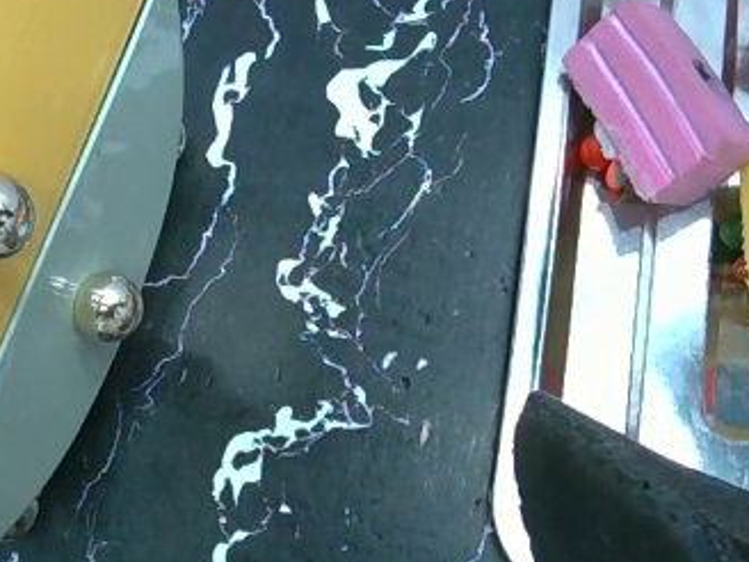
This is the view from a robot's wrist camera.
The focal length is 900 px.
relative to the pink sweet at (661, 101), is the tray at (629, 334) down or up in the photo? down
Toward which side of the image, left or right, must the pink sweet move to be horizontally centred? left
